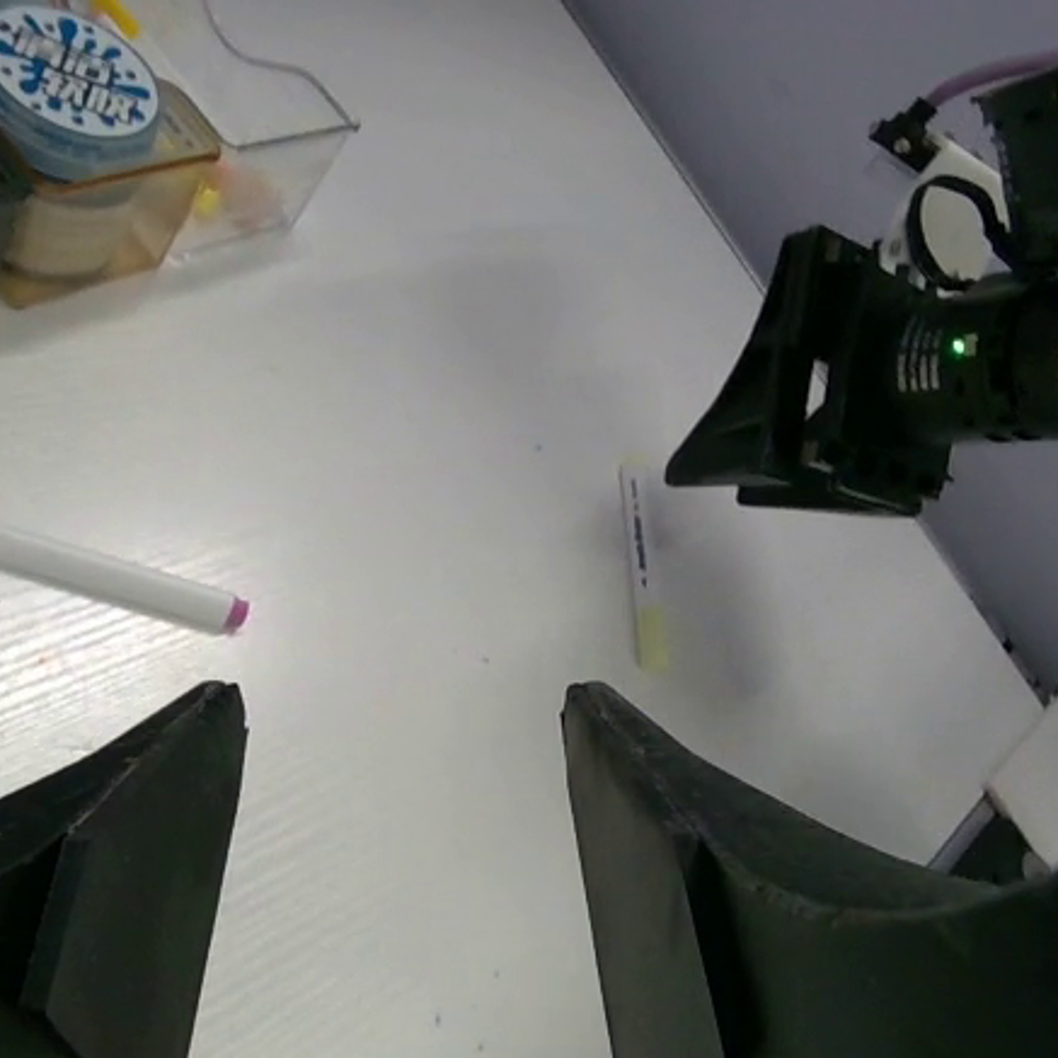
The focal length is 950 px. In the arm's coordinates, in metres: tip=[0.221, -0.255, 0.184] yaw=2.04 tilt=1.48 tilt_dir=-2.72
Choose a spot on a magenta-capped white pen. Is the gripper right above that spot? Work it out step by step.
Magenta-capped white pen: at (39, 558)
Where the gripper would land: (121, 936)
Error right in the picture ≈ -0.049 m
Error up in the picture ≈ 0.113 m
Picture right, in the arm's axes = (cos(yaw), sin(yaw)) = (cos(2.04), sin(2.04)) = (-0.452, 0.892)
Picture up, in the arm's axes = (-sin(yaw), cos(yaw)) = (-0.892, -0.452)
Move = error right · picture right + error up · picture up = -0.049 · (-0.452, 0.892) + 0.113 · (-0.892, -0.452) = (-0.079, -0.095) m
Goal = tip + move = (0.221, -0.255) + (-0.079, -0.095) = (0.142, -0.350) m
Length of the move = √((-0.079)² + (-0.095)²) = 0.124 m
Lined up (within 0.02 m)? 0.124 ≥ 0.02, so no
